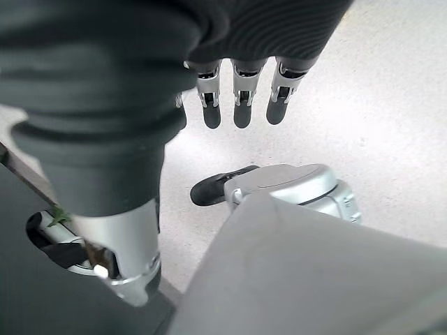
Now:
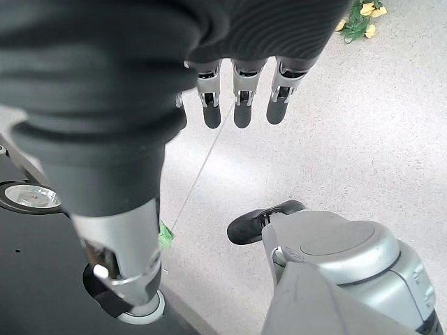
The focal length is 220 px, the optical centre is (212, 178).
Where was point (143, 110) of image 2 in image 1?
on the gripper
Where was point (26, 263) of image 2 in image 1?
out of view
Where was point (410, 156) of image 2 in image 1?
[357, 133]
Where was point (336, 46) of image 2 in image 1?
hidden
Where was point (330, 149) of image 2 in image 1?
[292, 119]
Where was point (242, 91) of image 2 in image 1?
on the gripper
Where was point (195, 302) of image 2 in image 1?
hidden
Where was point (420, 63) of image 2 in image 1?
[378, 50]
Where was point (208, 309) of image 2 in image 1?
[164, 264]
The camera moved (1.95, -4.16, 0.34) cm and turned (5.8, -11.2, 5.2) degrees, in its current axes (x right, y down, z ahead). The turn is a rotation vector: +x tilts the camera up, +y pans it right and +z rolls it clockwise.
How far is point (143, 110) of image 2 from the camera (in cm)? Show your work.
Match in image 1: it moves with the camera, so can't triangulate
Depth by eye ~ 5.3 cm
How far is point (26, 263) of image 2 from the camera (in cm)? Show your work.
Match in image 1: out of view, so can't triangulate
Depth by eye ~ 47.4 cm
